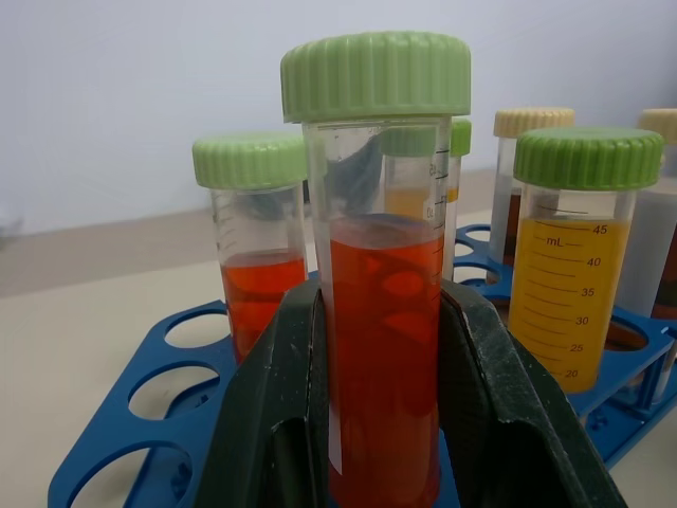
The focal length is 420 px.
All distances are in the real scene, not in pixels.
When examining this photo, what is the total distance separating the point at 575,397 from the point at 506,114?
5.03 inches

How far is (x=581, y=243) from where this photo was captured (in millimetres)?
116

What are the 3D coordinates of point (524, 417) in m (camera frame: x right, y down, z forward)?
(0.025, 0.022, 0.057)

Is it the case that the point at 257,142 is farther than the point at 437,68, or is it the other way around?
the point at 257,142

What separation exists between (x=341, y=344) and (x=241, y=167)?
0.065m

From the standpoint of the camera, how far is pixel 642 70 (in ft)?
2.579

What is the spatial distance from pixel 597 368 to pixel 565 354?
13 millimetres

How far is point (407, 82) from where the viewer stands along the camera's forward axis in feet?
0.207

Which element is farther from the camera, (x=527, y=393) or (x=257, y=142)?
(x=257, y=142)

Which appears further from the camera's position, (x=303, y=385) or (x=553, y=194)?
(x=553, y=194)

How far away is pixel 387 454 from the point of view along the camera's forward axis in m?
0.084

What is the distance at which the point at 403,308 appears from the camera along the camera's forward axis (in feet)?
0.246

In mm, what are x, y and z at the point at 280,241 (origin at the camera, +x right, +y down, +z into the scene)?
(-19, -5, 139)

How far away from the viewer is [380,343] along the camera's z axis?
77 mm

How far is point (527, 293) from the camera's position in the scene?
12.9cm

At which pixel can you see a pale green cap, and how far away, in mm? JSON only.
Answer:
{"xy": [377, 78], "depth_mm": 63}

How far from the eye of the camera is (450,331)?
7.7cm

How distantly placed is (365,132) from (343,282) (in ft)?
0.087
